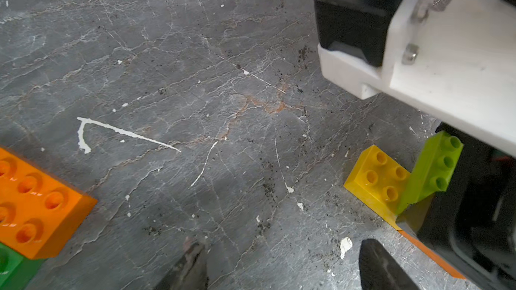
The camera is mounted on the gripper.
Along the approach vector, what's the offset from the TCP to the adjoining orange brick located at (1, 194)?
Close to 3.5 centimetres.

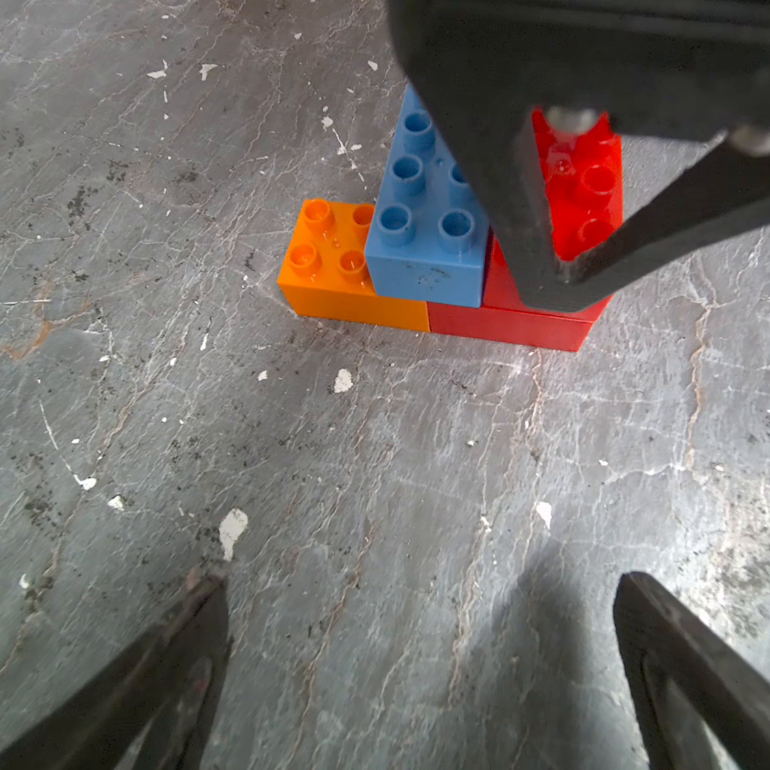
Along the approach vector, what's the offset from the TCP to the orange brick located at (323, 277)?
Close to 7.1 centimetres.

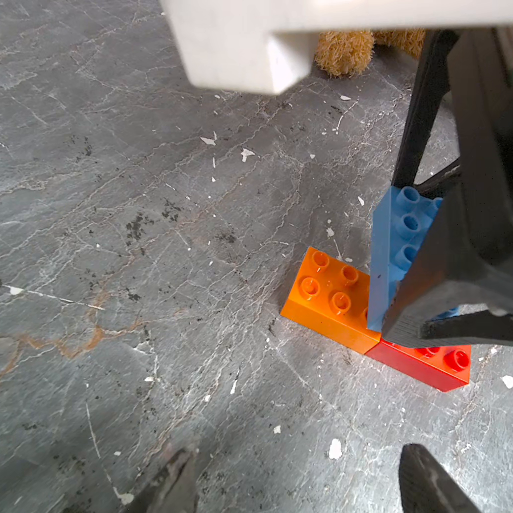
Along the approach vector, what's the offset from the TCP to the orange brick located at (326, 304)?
Close to 7.6 centimetres.

